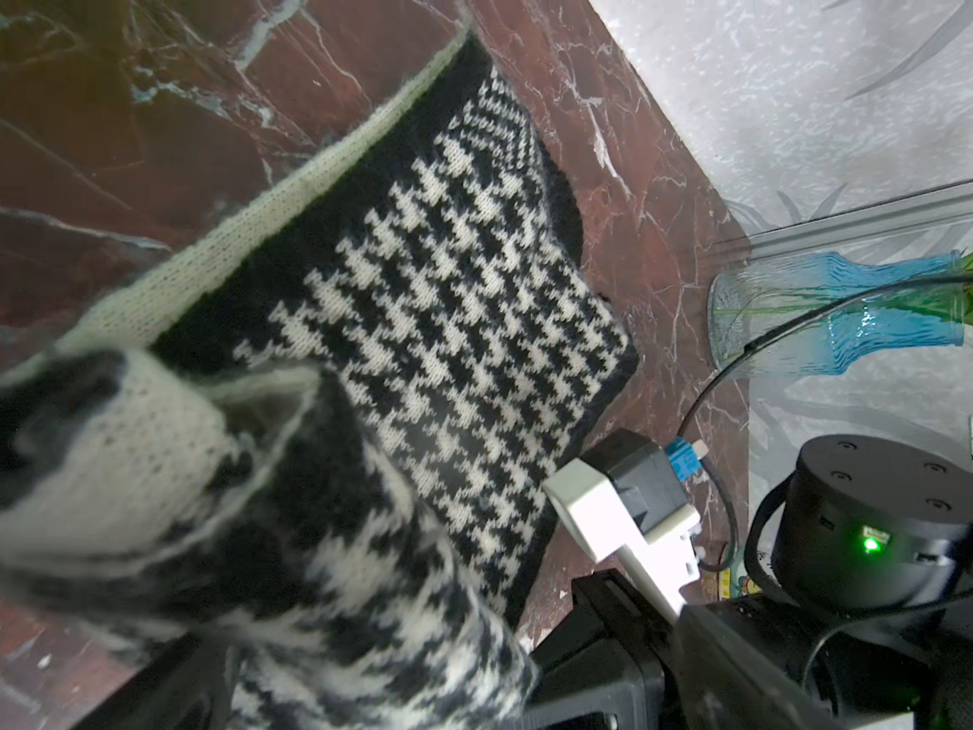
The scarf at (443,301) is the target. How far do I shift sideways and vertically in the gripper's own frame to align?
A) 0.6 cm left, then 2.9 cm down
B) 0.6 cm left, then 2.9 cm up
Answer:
B
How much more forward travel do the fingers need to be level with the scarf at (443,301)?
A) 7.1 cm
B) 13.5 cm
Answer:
B
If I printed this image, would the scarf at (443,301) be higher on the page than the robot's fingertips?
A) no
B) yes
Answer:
B
